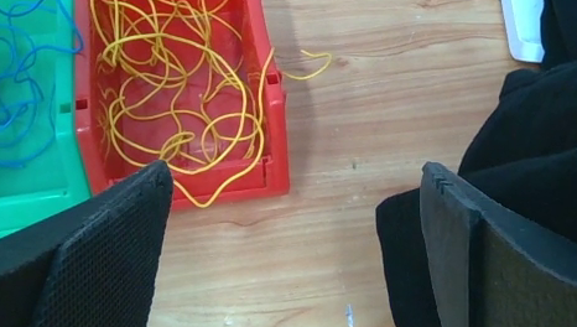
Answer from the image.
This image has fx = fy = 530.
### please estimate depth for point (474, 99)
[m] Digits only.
0.413

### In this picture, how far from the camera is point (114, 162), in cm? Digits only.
34.7

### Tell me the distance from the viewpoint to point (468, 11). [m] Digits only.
0.444

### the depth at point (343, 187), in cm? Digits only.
38.4

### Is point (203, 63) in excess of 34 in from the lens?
no

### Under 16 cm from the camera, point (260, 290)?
no

